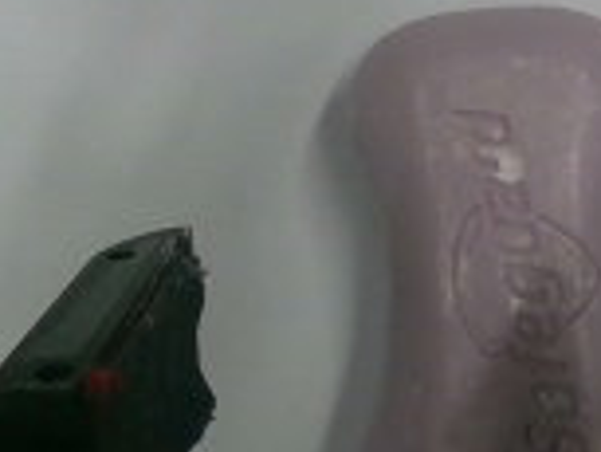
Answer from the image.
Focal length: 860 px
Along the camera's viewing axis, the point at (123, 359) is 77 mm out.
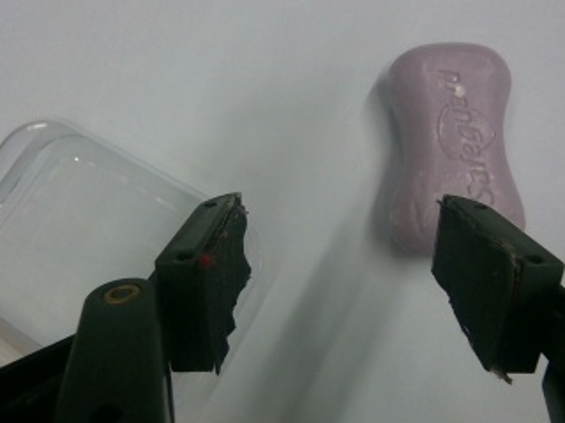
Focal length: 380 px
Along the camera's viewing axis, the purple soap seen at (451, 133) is 141 mm out.
